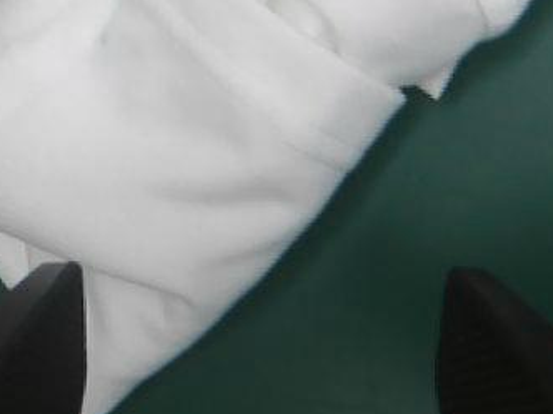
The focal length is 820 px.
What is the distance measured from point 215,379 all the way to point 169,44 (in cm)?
8.7

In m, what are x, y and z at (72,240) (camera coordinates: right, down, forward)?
(-0.048, 0.008, 0.196)

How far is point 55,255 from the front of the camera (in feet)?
0.68

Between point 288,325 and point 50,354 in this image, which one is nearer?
point 50,354

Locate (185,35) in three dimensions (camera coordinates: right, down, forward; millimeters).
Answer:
(-20, -39, 182)

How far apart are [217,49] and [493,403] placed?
103 millimetres

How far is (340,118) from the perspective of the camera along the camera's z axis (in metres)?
0.17

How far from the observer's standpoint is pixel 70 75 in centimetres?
19.7

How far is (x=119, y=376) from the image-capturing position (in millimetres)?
211

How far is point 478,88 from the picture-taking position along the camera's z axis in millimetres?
193

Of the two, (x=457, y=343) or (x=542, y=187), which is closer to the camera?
(x=457, y=343)

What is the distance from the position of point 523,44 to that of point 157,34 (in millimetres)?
85

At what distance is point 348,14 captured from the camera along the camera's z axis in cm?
17.4

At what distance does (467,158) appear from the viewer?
0.635 feet

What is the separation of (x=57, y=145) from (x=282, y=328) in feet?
0.23

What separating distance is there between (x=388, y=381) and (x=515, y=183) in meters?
0.06

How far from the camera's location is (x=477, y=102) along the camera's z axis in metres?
0.19

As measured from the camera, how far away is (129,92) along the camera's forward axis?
192 mm

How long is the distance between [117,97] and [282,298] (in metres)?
0.07

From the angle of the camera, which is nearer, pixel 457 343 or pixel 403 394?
pixel 457 343

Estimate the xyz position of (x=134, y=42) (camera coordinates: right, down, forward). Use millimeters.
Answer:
(-34, -39, 191)
